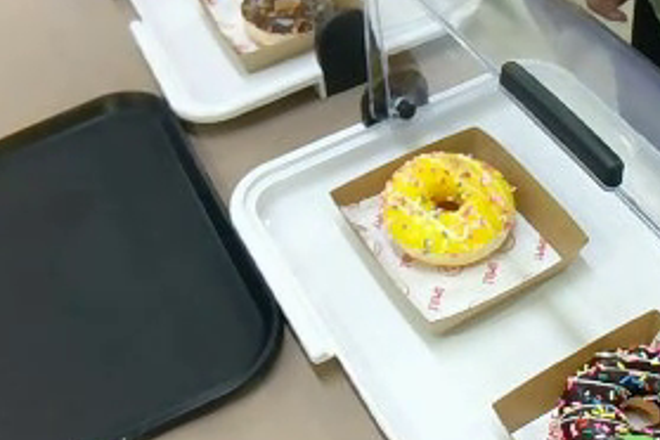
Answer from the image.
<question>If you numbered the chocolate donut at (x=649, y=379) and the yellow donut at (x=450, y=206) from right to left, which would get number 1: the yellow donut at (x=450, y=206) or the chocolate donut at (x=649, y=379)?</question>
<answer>the chocolate donut</answer>
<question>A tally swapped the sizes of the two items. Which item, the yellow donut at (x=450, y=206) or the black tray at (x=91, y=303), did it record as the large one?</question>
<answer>the yellow donut</answer>
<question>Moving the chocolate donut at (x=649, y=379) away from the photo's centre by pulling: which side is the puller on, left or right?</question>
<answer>right</answer>
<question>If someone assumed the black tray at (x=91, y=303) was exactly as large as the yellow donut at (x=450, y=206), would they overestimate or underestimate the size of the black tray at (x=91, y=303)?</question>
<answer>underestimate</answer>
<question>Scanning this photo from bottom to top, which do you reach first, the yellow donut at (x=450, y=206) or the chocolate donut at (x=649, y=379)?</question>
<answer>the chocolate donut</answer>
